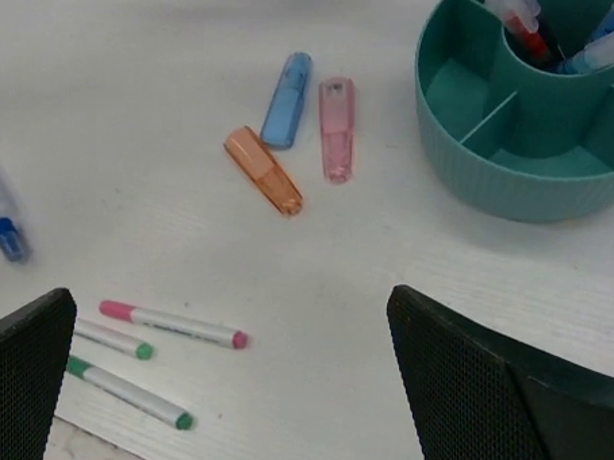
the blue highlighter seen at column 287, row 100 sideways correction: 41 mm to the right
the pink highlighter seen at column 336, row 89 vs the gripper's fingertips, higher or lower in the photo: higher
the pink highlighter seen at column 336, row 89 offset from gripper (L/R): 78 mm to the right
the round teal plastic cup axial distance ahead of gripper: 161 mm
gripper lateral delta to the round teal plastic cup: 180 mm to the right
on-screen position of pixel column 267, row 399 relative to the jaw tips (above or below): below
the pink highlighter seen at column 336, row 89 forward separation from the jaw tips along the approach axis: 262 mm
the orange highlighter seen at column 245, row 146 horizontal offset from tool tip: 8 mm to the right
